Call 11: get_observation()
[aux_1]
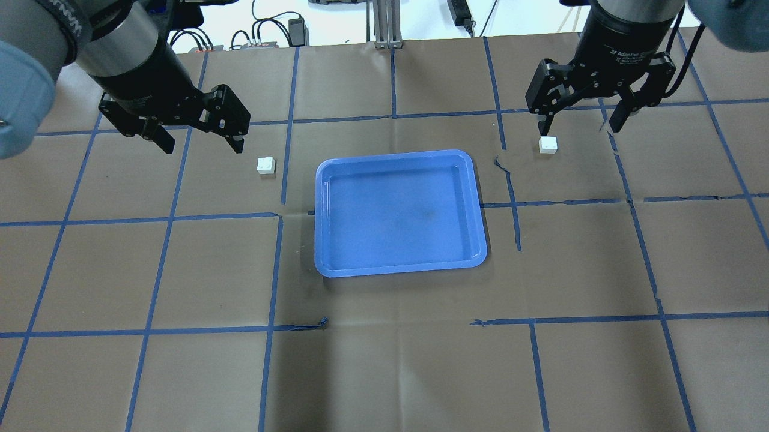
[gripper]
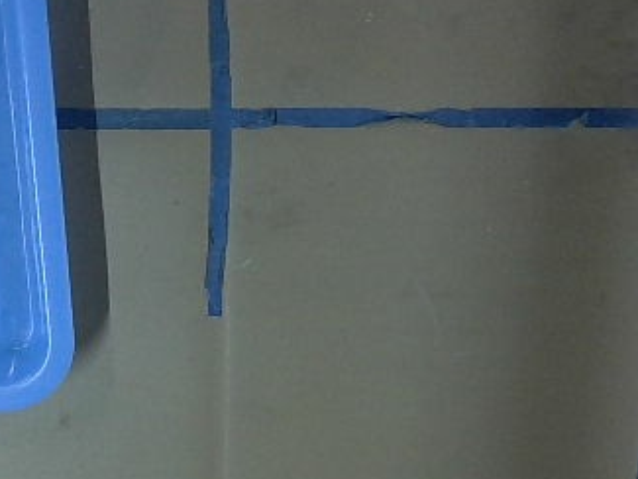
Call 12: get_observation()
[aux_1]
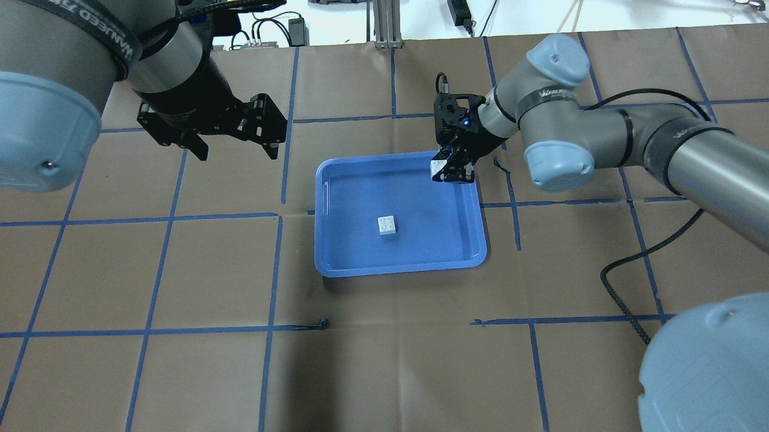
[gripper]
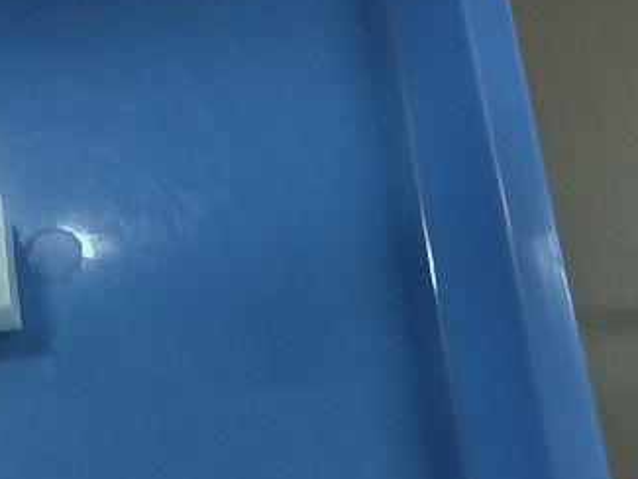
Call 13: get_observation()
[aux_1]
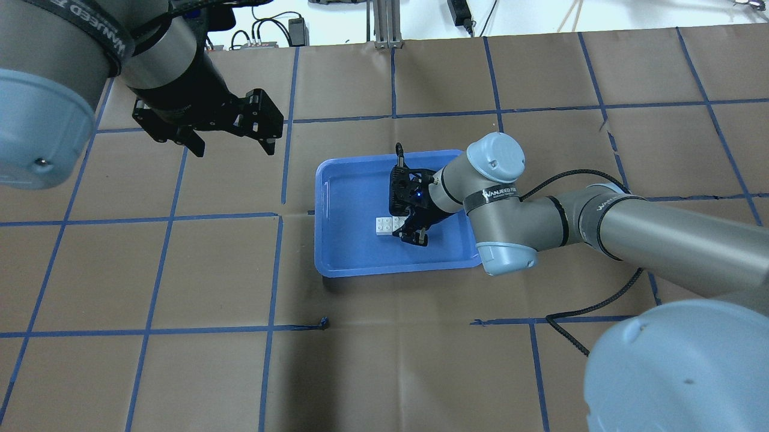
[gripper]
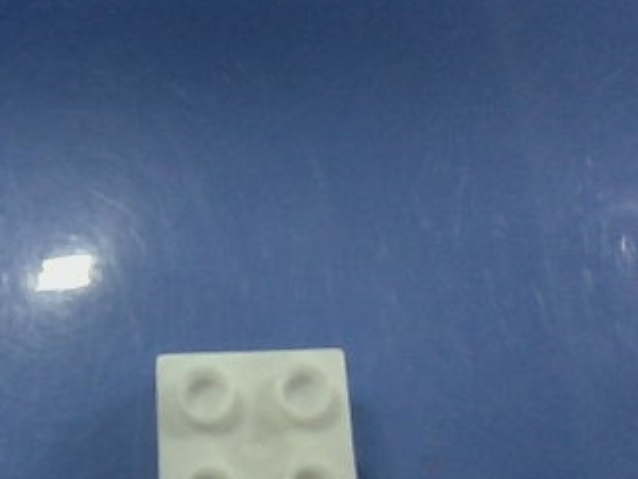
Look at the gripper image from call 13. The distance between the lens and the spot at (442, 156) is 7.7 inches.
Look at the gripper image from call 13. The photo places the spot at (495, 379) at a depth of 7.0 inches.
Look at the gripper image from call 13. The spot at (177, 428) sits 5.7 inches from the camera.
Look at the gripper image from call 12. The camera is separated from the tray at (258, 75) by 11.3 inches.
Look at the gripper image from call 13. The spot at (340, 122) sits 7.7 inches from the camera.
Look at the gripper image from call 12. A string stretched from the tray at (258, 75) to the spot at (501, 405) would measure 4.9 inches.
